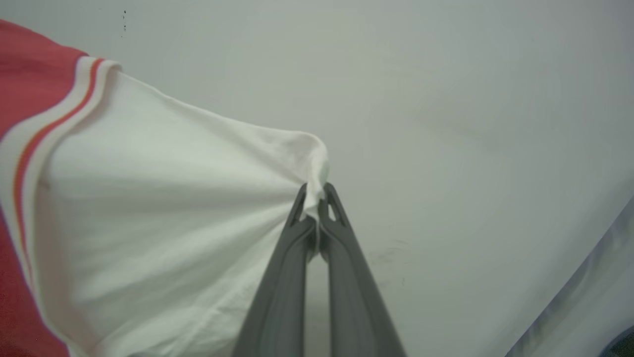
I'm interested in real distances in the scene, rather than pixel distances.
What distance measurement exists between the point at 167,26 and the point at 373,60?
15.43 inches

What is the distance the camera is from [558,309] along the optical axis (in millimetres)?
639

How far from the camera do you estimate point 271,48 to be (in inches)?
17.89

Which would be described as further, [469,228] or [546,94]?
[469,228]

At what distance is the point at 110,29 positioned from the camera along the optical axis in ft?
1.437

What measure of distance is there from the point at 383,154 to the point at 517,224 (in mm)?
403

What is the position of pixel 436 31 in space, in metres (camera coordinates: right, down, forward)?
(0.222, -0.267, 0.438)

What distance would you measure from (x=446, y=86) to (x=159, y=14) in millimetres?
563

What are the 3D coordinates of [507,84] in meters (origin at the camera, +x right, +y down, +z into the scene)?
(0.375, -0.179, 0.459)

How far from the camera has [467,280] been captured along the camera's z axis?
0.655 meters

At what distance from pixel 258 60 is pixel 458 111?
0.416 meters

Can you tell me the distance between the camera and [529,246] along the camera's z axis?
0.616 metres

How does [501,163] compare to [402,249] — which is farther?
[402,249]

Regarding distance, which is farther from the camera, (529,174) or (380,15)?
(529,174)

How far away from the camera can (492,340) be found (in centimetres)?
74.6

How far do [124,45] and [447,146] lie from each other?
2.246 feet

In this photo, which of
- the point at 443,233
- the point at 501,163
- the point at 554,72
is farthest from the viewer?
the point at 443,233

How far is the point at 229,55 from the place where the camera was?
45.8 cm

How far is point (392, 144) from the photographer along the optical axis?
52.1 centimetres

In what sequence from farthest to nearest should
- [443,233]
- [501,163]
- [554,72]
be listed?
[443,233], [501,163], [554,72]

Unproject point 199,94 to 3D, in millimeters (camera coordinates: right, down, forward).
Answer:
(-233, -164, 481)

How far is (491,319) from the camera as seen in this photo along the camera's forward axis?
71.0cm

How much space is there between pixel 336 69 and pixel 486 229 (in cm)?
53.1
